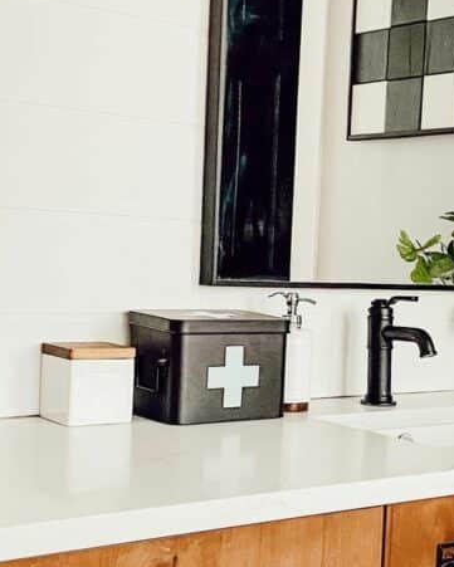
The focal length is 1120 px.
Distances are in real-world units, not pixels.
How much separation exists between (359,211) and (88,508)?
3.44 ft

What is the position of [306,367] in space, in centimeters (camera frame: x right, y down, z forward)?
(14, 14, 191)

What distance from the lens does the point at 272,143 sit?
6.45 feet

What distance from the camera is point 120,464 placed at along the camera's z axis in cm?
141

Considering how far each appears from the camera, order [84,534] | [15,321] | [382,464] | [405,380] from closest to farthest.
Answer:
[84,534] → [382,464] → [15,321] → [405,380]

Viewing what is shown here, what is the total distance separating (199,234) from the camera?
193 cm

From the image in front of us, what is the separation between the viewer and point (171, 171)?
1891mm

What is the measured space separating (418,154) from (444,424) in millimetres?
532

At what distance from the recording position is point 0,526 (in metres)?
1.11

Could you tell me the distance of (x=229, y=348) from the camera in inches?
68.9

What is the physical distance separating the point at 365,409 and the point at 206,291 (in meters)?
0.36

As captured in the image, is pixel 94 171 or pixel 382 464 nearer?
pixel 382 464

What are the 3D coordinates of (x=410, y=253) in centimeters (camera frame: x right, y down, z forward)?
(36, -6, 217)

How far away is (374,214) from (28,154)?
2.26ft

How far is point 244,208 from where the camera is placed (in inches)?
76.5

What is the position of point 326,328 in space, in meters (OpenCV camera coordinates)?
(0.19, 0.08, 2.08)

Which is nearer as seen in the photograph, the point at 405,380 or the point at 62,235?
the point at 62,235

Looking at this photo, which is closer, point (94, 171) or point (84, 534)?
point (84, 534)

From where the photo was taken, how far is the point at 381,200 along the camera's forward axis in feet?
6.92

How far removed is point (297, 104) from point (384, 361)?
488 millimetres

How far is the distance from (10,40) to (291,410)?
743 millimetres

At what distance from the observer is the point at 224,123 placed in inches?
75.7

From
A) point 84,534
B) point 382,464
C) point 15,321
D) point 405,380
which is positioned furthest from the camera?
point 405,380
